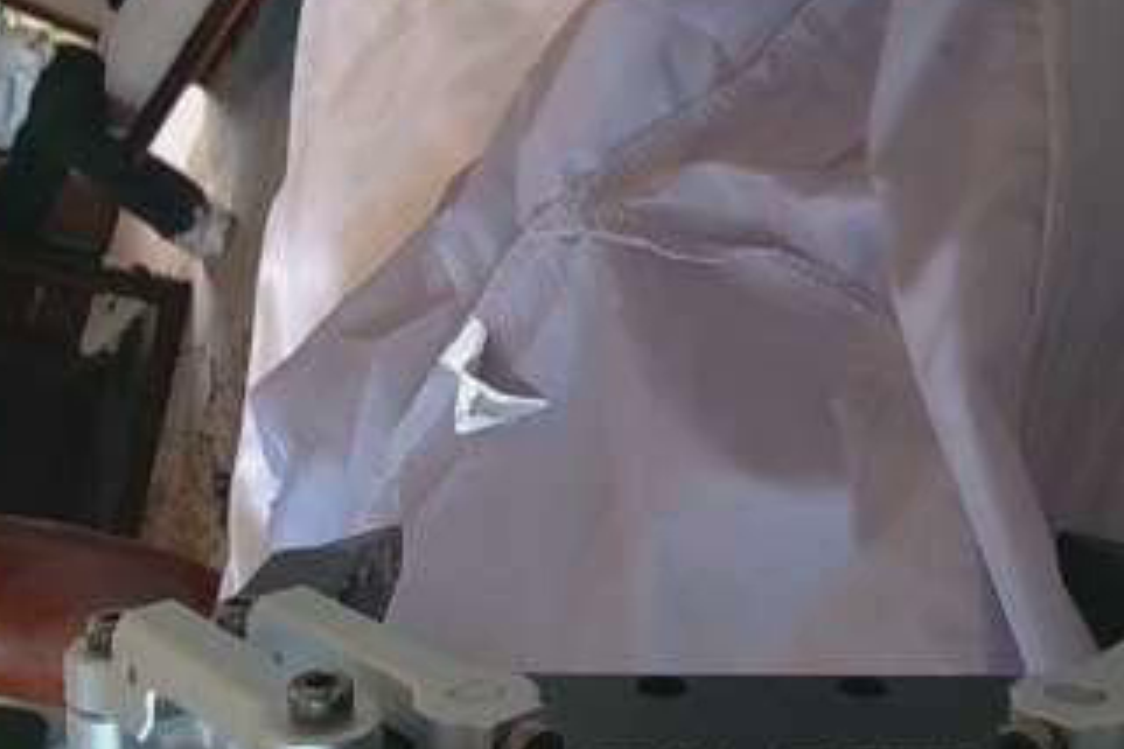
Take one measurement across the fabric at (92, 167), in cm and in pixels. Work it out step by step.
Real span ≈ 48.4 cm
Edge pixels: (18, 130), (193, 218)
Apparent span = √((193 − 18)² + (218 − 130)²) = 196 px
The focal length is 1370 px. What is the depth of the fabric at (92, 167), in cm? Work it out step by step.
Distance = focal length × real span / apparent span = 1370 × 48.4 / 196 = 338.3 cm
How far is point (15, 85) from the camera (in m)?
3.515
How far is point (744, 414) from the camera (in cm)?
30.3
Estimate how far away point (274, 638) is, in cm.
15.5
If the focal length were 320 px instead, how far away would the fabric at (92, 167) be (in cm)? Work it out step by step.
Distance = focal length × real span / apparent span = 320 × 48.4 / 196 = 79.0 cm
